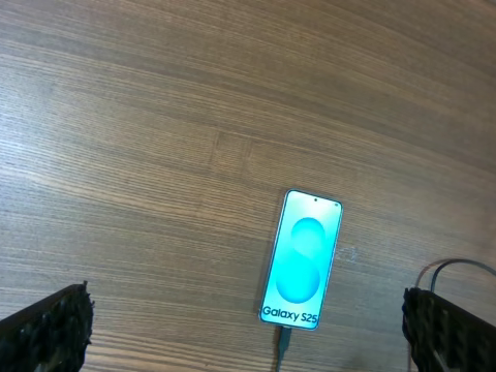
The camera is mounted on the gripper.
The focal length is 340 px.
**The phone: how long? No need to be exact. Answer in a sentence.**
Along its longest axis, the phone measures 0.15m.

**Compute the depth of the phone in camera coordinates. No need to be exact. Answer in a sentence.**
In camera coordinates, the phone has a depth of 0.38m.

